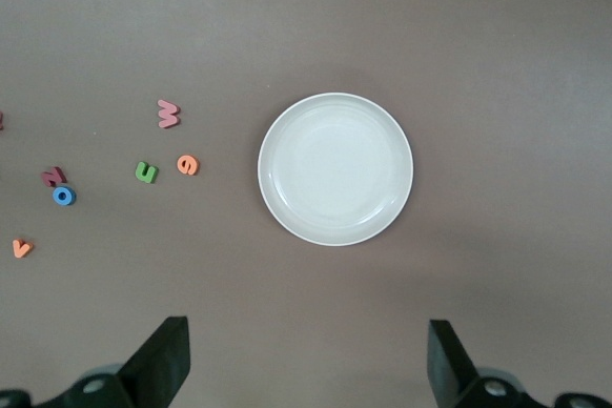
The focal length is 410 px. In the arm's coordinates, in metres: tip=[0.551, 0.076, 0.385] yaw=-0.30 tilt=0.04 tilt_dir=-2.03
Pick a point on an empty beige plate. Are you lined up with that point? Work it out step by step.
Empty beige plate: pixel (337, 167)
Going straight down, the gripper lands at: (330, 180)
Error right in the image ≈ 0.010 m
Error up in the image ≈ 0.017 m
Image right, in the arm's axes = (cos(yaw), sin(yaw)) = (cos(-0.30), sin(-0.30)) = (0.955, -0.296)
Image up, in the arm's axes = (-sin(yaw), cos(yaw)) = (0.296, 0.955)
Move = error right × image right + error up × image up = 0.010 × (0.955, -0.296) + 0.017 × (0.296, 0.955) = (0.015, 0.013) m
New position = tip + move = (0.551, 0.076) + (0.015, 0.013) = (0.566, 0.089) m
Distance to move = √(0.015² + 0.013²) = 0.01985 m
Lined up (within 0.02 m)? 0.01985 < 0.02, so yes
